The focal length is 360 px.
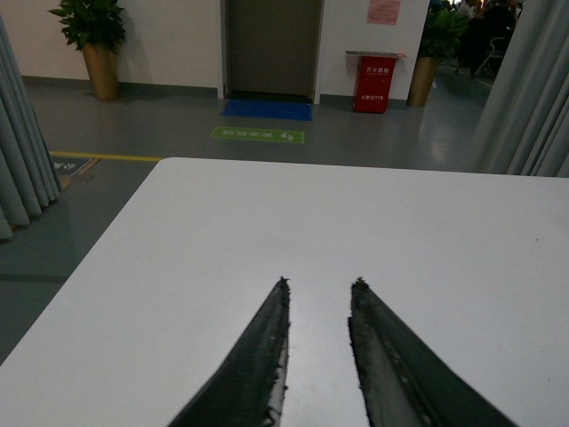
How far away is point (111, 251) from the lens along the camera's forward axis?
0.45 meters

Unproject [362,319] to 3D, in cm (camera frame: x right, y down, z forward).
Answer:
(1.9, 2.5, 8.7)

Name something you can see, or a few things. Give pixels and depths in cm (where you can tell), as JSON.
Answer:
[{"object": "white table", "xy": [266, 213], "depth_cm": 55.0}, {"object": "red bin", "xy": [374, 82]}]

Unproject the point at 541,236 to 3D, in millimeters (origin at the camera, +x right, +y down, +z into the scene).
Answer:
(390, 26, 532)

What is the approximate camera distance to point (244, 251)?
1.532 feet

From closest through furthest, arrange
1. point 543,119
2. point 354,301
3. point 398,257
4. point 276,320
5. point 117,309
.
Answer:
1. point 276,320
2. point 354,301
3. point 117,309
4. point 398,257
5. point 543,119

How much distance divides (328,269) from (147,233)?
0.25 meters

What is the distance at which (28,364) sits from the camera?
30.9cm

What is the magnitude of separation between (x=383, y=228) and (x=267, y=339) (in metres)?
0.48

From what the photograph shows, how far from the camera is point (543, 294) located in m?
0.42

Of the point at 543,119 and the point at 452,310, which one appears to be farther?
the point at 543,119

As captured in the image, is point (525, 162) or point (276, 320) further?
point (525, 162)

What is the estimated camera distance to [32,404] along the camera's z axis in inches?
11.03

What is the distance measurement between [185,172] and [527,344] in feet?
1.88

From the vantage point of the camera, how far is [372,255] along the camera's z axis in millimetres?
472

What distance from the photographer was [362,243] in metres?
0.50

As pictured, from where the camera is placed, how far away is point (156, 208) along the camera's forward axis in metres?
0.55

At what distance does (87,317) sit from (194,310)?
10.6 cm
